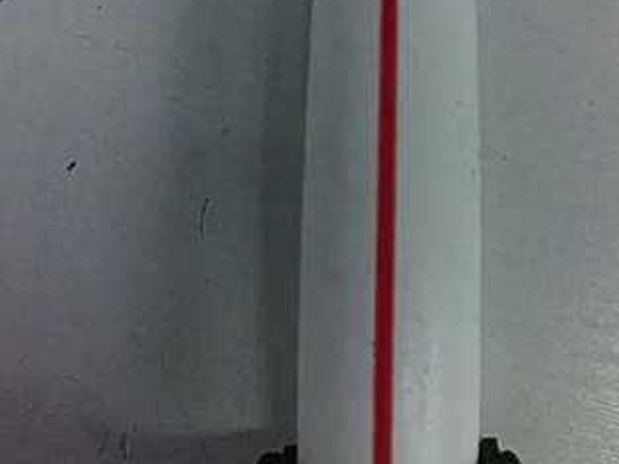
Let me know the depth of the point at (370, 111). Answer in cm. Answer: About 9.9 cm from the camera.
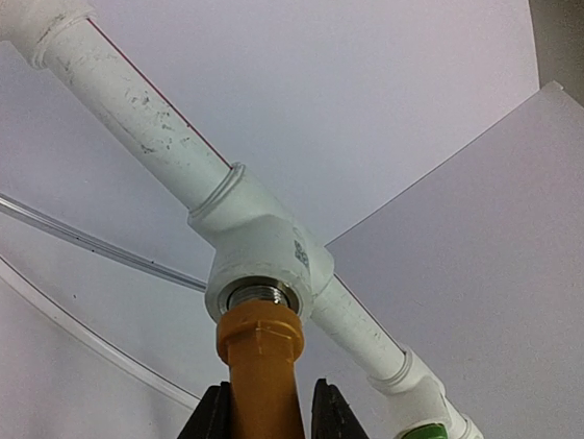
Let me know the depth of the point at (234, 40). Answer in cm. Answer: About 42.7 cm from the camera.
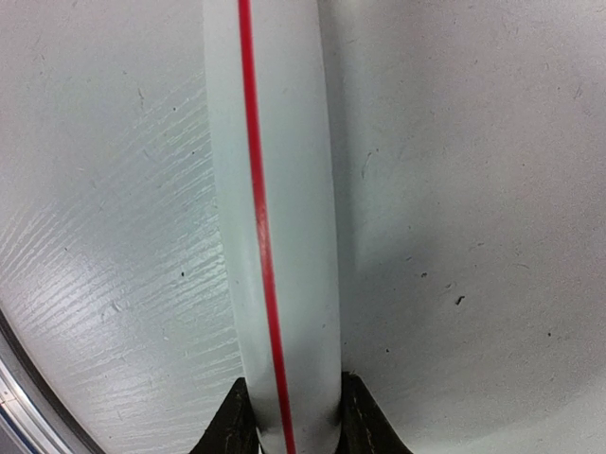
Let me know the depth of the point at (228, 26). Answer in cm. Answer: About 6.4 cm from the camera.
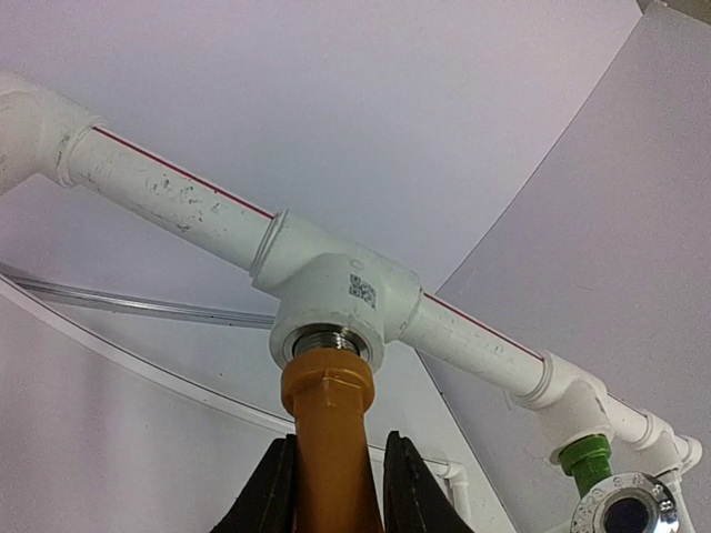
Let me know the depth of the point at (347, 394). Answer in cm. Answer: About 10.0 cm from the camera.
